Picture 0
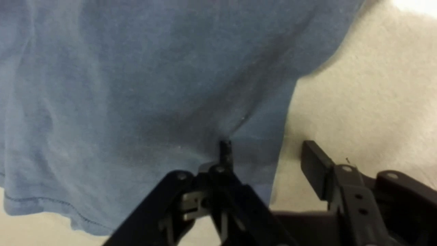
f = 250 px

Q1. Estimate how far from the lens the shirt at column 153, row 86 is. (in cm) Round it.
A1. 14

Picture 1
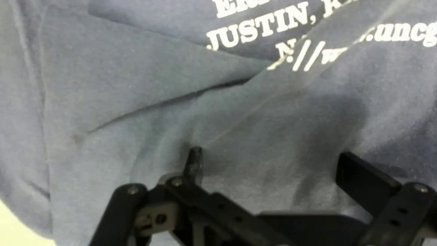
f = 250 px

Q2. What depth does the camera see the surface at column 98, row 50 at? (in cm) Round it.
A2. 14

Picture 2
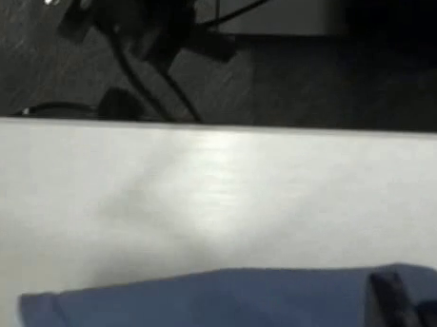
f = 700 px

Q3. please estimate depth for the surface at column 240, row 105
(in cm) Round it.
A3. 115

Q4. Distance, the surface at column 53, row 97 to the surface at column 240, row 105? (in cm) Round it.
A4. 36

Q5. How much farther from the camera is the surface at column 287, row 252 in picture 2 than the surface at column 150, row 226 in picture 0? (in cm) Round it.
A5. 25

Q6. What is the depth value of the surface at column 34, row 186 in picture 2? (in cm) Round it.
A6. 38

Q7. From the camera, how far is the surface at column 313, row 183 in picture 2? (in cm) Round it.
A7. 33

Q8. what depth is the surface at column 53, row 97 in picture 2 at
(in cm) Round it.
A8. 129

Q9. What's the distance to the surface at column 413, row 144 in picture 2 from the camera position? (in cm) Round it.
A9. 32

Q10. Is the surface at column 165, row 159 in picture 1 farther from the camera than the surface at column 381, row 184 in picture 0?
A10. yes

